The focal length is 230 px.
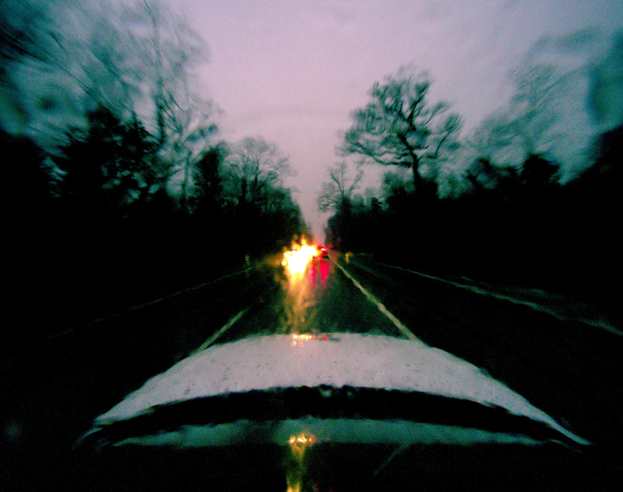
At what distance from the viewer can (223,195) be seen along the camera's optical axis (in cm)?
3102

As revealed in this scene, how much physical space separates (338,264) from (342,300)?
39.4 ft

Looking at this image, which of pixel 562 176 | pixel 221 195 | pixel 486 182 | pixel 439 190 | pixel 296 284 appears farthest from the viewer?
pixel 221 195

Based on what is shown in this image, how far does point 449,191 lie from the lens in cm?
3015

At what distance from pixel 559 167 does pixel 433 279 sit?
8.81 metres

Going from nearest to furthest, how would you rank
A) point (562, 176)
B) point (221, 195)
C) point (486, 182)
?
point (562, 176) → point (486, 182) → point (221, 195)

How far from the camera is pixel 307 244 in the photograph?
2315 centimetres

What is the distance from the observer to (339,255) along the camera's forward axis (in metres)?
19.6

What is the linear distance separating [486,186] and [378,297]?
25.1 meters

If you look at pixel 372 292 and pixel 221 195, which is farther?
pixel 221 195

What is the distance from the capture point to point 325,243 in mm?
23223

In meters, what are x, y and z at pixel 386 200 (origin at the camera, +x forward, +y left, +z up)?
(36.18, -10.95, 6.69)

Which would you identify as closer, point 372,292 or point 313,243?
point 372,292

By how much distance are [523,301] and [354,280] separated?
5.50 m

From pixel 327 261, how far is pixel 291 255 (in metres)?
17.5

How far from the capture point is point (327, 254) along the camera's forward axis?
75.9 ft

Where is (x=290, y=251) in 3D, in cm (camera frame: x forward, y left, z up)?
(3968, 423, -119)

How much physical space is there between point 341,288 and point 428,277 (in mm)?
5130

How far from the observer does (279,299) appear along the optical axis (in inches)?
268

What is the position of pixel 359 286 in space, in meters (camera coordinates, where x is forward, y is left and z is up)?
(8.65, -1.63, -1.54)

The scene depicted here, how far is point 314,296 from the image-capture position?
274 inches

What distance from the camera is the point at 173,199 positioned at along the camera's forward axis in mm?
25383
